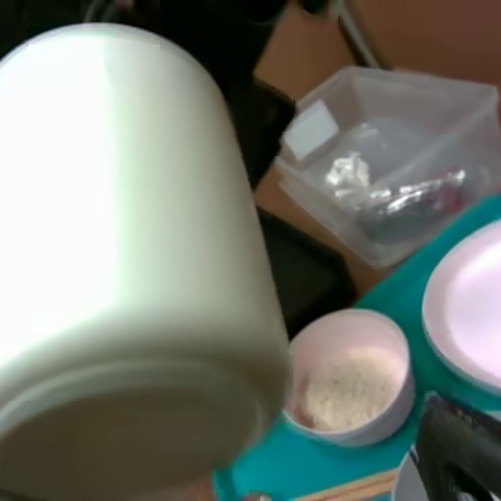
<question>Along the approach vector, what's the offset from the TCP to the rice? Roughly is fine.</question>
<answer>Roughly 24 cm</answer>
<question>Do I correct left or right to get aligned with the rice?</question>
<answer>Right</answer>
